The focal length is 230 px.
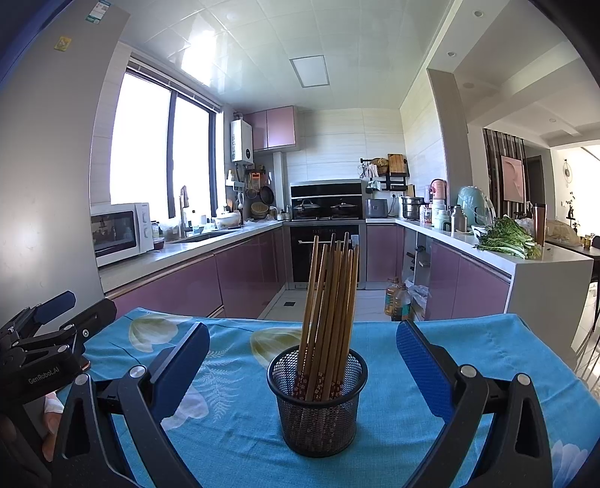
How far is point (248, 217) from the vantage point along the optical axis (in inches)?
108.97

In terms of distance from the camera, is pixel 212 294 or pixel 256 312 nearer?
pixel 212 294

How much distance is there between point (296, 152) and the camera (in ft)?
9.29

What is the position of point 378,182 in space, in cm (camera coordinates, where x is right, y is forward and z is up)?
(96.7, 265.7, 97.0)

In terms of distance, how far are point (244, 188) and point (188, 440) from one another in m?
2.75

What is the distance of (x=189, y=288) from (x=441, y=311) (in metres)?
1.32

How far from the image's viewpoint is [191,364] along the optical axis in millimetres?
81

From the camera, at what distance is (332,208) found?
2542 mm

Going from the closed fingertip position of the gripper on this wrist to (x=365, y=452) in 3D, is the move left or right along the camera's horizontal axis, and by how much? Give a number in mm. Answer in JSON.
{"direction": "right", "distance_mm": 63}

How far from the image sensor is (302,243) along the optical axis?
2.53m

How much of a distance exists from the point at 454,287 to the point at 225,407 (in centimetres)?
108.4

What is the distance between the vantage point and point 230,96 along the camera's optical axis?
78.52 inches

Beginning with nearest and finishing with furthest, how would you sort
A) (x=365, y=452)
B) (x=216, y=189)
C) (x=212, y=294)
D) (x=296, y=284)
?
1. (x=365, y=452)
2. (x=212, y=294)
3. (x=216, y=189)
4. (x=296, y=284)

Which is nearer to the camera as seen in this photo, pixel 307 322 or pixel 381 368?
pixel 307 322

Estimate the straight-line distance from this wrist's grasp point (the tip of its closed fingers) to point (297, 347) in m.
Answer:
0.11

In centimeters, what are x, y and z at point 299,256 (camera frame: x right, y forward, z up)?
(-2.4, 256.6, 3.6)

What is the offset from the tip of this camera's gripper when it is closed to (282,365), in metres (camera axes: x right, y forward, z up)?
(-0.020, 0.078, -0.066)

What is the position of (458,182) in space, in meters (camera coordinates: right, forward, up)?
(1.256, 1.457, 0.621)

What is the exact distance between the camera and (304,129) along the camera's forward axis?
8.979ft

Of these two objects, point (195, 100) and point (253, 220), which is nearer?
point (195, 100)

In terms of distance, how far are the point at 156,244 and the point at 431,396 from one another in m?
1.28

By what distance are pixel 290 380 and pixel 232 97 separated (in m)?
2.77

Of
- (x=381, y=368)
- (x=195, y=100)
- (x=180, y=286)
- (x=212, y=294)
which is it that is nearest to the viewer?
(x=381, y=368)

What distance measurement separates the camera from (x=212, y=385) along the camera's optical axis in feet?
0.92

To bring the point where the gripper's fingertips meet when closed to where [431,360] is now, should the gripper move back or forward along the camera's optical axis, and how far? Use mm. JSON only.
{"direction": "back", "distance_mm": 58}

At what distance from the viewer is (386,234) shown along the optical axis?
2319mm

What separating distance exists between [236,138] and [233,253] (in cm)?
165.6
